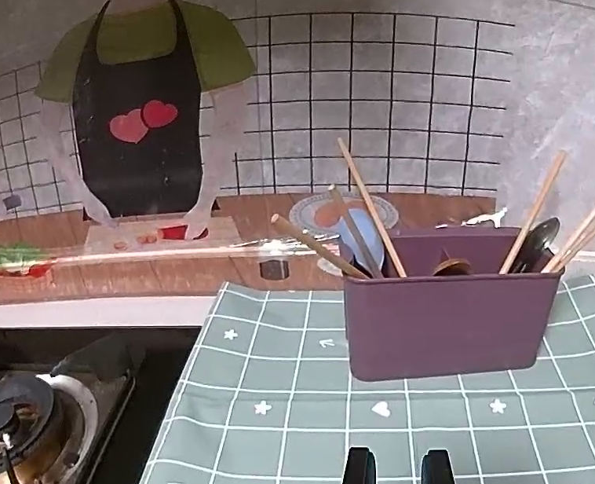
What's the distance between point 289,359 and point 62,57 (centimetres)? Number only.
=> 43.7
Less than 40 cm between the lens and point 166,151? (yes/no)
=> no
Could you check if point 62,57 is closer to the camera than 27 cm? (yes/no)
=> no
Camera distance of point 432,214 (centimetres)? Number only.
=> 51.9
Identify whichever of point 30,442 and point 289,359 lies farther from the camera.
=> point 289,359
